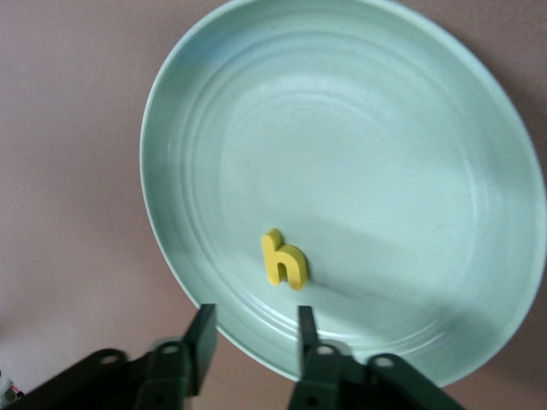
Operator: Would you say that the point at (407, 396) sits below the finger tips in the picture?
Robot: Yes
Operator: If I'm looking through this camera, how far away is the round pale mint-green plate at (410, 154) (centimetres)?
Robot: Around 14.0 cm
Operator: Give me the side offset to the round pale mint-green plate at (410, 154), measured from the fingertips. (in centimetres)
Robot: Right by 6.7 cm
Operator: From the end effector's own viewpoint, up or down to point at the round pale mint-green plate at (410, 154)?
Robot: Up
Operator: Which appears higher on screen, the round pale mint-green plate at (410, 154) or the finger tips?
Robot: The round pale mint-green plate at (410, 154)
